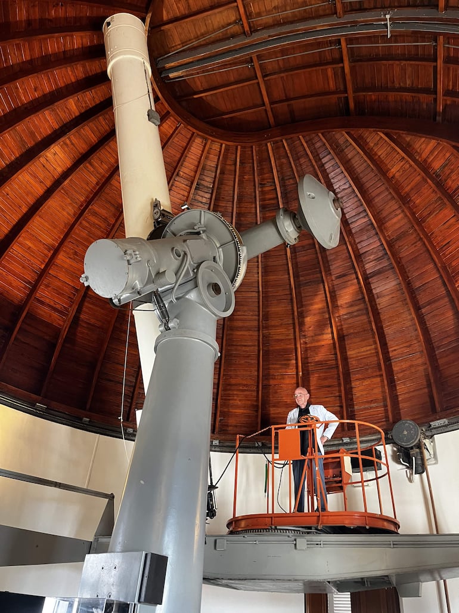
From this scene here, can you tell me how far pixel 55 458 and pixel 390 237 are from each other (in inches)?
313

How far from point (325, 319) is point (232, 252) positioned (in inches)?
288

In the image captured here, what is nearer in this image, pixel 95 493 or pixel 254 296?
pixel 95 493

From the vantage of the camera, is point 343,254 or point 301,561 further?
point 343,254

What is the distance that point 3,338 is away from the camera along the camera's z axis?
9562 mm

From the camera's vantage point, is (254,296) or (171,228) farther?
(254,296)

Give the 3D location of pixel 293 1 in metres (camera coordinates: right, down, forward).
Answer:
(0.99, -4.69, 7.66)

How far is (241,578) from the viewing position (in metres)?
5.29

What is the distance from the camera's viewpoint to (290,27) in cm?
757

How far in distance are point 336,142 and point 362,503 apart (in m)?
7.07

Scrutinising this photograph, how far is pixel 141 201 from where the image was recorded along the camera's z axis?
4.74 metres

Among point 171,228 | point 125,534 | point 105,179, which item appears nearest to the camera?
point 125,534

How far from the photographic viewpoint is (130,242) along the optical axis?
10.7 feet

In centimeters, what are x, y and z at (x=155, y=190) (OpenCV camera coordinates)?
(-73, -114, 489)

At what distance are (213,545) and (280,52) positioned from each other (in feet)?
25.0

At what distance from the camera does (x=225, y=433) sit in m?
11.0

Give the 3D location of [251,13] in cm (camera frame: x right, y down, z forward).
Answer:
(34, -462, 784)

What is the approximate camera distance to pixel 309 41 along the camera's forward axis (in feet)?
25.5

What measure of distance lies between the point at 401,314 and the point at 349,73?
480 cm

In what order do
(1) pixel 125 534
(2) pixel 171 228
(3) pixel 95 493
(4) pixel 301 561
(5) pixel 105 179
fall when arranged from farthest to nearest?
1. (5) pixel 105 179
2. (3) pixel 95 493
3. (4) pixel 301 561
4. (2) pixel 171 228
5. (1) pixel 125 534

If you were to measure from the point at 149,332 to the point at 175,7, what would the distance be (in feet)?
19.2

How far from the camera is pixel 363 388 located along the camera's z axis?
1062 centimetres

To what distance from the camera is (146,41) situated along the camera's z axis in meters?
7.46
